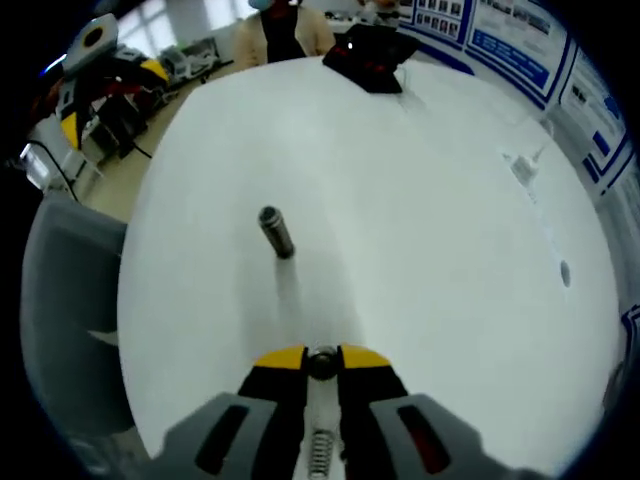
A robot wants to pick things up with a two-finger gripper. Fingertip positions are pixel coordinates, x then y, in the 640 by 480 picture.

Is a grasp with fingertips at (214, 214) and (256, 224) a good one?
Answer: No

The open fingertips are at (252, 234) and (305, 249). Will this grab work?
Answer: Yes

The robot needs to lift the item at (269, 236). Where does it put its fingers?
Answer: [[255, 249], [302, 226]]

